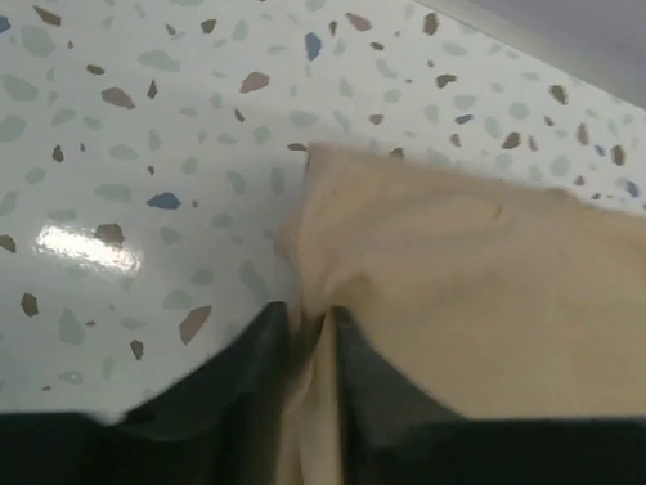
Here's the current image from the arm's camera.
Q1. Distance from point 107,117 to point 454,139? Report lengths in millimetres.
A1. That's roughly 247 mm.

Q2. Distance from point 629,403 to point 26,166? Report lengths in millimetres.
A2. That's roughly 435 mm.

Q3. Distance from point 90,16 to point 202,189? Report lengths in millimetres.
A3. That's roughly 132 mm.

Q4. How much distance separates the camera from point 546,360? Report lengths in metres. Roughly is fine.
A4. Depth: 0.35 m.

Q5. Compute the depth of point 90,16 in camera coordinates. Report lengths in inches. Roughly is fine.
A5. 13 in, roughly.

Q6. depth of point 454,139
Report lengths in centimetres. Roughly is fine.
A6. Point 454,139 sits about 38 cm away.

